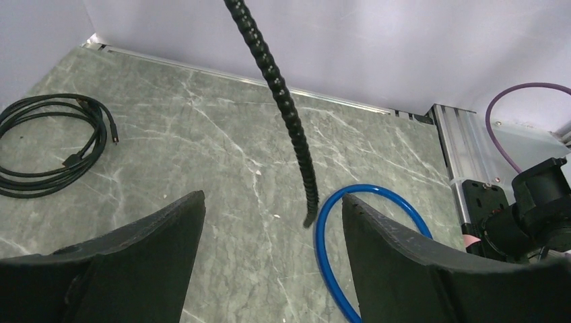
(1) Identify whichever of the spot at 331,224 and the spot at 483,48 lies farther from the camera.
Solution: the spot at 483,48
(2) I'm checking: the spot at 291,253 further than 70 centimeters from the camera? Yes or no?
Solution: no
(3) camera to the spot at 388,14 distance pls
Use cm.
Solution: 47.4 centimeters
